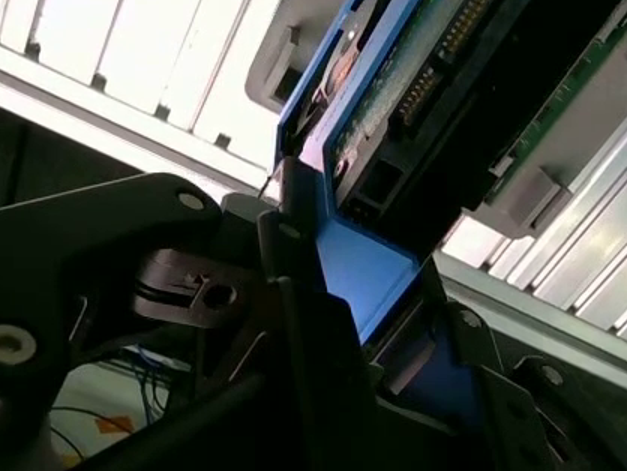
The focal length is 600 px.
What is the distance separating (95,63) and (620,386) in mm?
457

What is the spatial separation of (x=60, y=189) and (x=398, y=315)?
4.207 feet

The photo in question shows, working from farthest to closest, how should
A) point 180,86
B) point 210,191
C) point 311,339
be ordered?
1. point 210,191
2. point 180,86
3. point 311,339

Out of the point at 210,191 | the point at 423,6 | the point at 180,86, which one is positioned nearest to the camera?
the point at 423,6

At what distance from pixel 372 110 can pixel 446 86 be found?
0.03 metres

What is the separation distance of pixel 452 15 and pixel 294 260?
5.6 cm

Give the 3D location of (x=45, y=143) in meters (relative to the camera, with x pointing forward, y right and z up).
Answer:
(1.228, -0.557, 0.191)

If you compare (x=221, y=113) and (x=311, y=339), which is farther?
(x=221, y=113)

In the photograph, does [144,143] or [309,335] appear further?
[144,143]

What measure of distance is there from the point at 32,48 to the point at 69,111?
4.0 centimetres

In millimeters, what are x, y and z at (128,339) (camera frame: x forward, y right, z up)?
(102, -32, -18)

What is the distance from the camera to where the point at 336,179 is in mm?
142

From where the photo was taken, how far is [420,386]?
0.11 meters

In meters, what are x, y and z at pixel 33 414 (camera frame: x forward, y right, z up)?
(0.065, -0.032, -0.020)

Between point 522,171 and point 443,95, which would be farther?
point 522,171

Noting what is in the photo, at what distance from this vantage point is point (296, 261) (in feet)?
0.35

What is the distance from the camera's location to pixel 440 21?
0.12m

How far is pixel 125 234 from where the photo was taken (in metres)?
0.09

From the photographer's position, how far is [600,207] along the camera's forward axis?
393mm

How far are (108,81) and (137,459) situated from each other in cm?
32.7

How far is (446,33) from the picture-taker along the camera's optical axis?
0.382ft

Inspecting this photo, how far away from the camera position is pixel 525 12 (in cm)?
10.6

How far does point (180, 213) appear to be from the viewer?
0.10 meters
